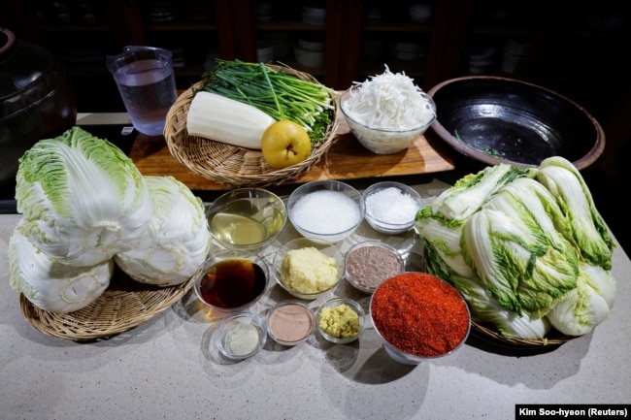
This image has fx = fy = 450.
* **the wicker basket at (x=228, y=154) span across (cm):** 38.1
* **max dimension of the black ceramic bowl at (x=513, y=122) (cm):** 45.6
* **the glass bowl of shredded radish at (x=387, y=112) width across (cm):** 23.1
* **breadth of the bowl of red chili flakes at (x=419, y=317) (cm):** 17.5
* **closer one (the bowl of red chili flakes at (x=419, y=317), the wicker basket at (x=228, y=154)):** bowl of red chili flakes
